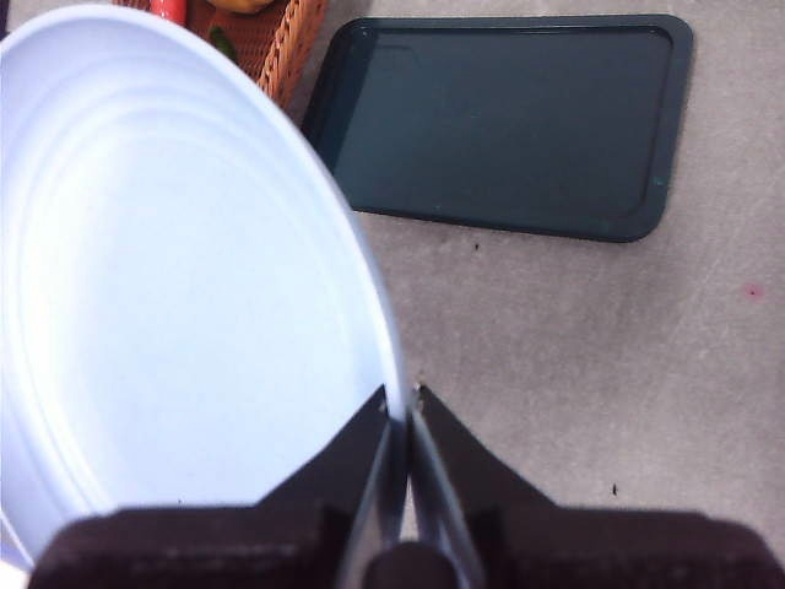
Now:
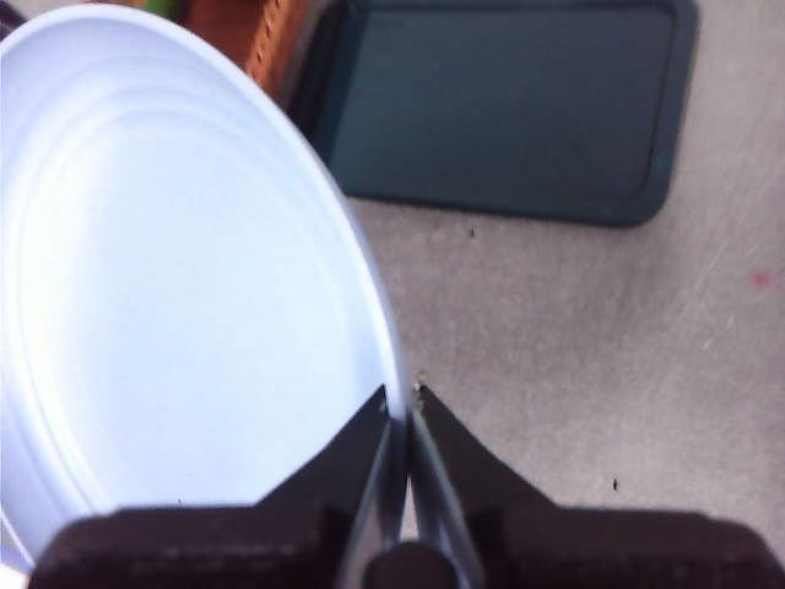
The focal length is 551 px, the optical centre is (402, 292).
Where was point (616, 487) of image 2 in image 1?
[615, 492]
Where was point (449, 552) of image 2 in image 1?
on the gripper
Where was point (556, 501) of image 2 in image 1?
[558, 502]
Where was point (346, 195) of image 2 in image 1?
[355, 210]
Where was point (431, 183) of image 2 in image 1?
[437, 198]
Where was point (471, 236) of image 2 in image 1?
[476, 249]
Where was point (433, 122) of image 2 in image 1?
[440, 140]
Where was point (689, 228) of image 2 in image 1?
[686, 243]
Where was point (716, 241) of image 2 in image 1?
[711, 255]
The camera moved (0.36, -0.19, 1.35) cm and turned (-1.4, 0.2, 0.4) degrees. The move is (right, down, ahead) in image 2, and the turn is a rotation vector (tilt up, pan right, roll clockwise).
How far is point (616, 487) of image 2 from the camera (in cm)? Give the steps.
Same point in image 1: (615, 492)
Lens distortion: small
Corrected for the turn = (615, 492) rotated by (1.4, -0.2, -0.4) degrees = (612, 475)
Disparity in y = 475 - 487 = -12 px
Pixels from centre = 475 - 292 = 183 px
Depth = (focal length * move down - pixels from centre * move ahead) / disparity = (551 * (-0.19) - 183 * 1.35) / (-12) = (-104.69 - 247.05) / (-12) = -351.74 / (-12) = 29.3 cm
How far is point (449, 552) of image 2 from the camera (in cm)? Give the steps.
Same point in image 1: it moves with the camera, so can't triangulate
Depth by eye: about 8.6 cm
